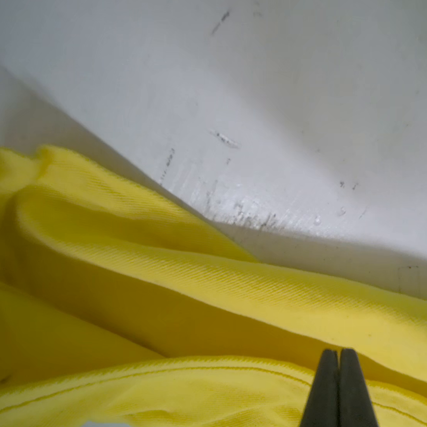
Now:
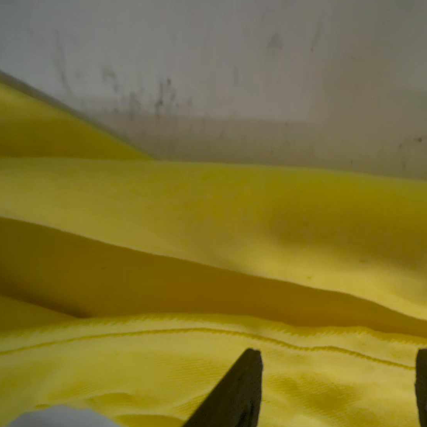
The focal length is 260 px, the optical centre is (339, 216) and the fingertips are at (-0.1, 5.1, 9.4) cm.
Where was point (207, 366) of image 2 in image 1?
[241, 394]
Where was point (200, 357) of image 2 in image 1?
[238, 387]
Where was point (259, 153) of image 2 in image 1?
[316, 259]
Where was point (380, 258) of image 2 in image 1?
[379, 333]
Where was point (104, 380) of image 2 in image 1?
[155, 400]
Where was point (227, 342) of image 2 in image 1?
[266, 378]
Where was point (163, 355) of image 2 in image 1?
[213, 383]
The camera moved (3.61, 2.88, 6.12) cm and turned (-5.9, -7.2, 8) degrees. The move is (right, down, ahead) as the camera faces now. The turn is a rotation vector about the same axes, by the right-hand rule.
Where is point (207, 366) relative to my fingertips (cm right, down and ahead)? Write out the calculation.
Same point in image 1: (241, 394)
Lens distortion: small
With the camera's turn undone = (241, 394) rotated by (5.9, 7.2, -8) degrees = (303, 361)
Disparity in x = 303 - 207 = 96 px
Pixels from centre = 303 - 339 = -36 px
Depth = (focal length · move right - pixels from centre · move ahead) / disparity = (260 · 3.61 - (-36) · 6.12) / 96 = (938.6 - (-220.32)) / 96 = 1158.92 / 96 = 12.1 cm
Right of the camera ≈ -6.2 cm
Down from the camera ≈ 6.5 cm
Offset = (right, down, depth) - fingertips = (-6.2, 6.5, 12.1) - (-0.1, 5.1, 9.4) = (-6.1, 1.4, 2.7) cm
Would the fingertips close on that exact spot? no
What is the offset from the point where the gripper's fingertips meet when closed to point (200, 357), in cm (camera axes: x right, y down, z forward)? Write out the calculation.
Same point in image 1: (238, 387)
Lens distortion: small
With the camera's turn undone = (238, 387) rotated by (5.9, 7.2, -8) degrees = (299, 355)
Disparity in x = 299 - 200 = 99 px
Pixels from centre = 299 - 339 = -40 px
Depth = (focal length · move right - pixels from centre · move ahead) / disparity = (260 · 3.61 - (-40) · 6.12) / 99 = (938.6 - (-244.8)) / 99 = 1183.4 / 99 = 12.0 cm
Right of the camera ≈ -6.5 cm
Down from the camera ≈ 6.1 cm
Offset = (right, down, depth) - fingertips = (-6.5, 6.1, 12.0) - (-0.1, 5.1, 9.4) = (-6.4, 1.0, 2.6) cm
Would the fingertips close on that exact spot? no
